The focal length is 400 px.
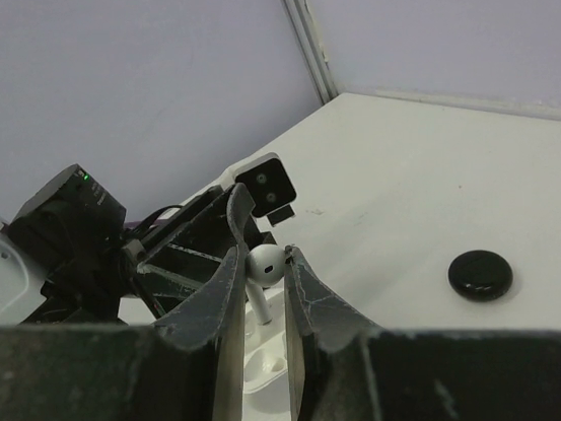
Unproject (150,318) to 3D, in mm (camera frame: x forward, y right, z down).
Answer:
(491, -163, 135)

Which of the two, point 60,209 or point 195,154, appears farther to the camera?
point 195,154

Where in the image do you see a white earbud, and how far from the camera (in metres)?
(268, 265), 0.135 metres

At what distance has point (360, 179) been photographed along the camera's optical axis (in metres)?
0.535

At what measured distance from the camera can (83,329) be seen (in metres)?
0.034

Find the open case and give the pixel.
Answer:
(270, 354)

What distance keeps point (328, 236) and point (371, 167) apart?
0.448ft

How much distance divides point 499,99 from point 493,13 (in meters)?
0.111

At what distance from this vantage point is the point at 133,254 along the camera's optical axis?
0.228 metres

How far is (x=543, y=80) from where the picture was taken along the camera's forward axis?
0.463 m

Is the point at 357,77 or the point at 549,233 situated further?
the point at 357,77

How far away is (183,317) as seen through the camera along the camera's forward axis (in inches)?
3.22

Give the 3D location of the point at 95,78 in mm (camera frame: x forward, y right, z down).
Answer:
(622, -296, -211)

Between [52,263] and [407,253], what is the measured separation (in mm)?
315

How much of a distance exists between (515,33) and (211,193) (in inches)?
16.20

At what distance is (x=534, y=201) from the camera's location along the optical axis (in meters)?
0.387

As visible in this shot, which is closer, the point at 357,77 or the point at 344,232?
the point at 344,232

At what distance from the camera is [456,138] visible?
1.707 ft

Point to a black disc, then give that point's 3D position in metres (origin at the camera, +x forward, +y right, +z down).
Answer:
[480,275], at (0.329, 0.165, 0.054)

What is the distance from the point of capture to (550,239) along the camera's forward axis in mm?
347
